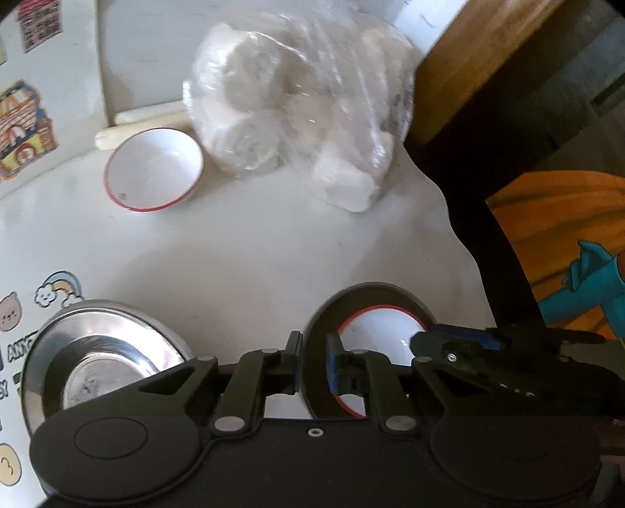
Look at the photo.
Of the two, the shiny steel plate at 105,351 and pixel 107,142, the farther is pixel 107,142.
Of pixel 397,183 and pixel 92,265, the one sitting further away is pixel 397,183.
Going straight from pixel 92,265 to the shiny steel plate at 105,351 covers 3.1 in.
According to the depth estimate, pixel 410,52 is 8.0 in from the camera.
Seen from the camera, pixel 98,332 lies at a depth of 6.6 in.
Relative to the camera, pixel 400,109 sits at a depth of 8.6 in.
